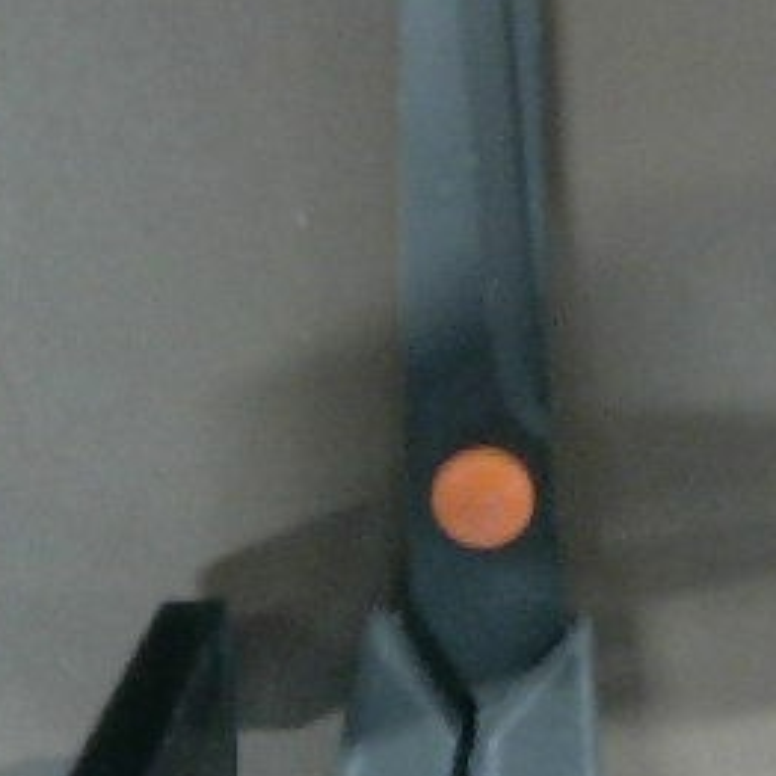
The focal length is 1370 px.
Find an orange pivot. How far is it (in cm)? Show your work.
Position in the image: (484, 496)
Opposite edges: (430, 497), (534, 497)
Size in the image = 534 - 430 = 104 px
Physical size ~ 1.0 cm
Distance from the camera = focal length * physical size / size in the image = 1370 * 1.0 / 104 = 13.2 cm
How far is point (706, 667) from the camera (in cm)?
14.7
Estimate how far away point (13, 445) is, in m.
0.140
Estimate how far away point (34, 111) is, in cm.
13.2
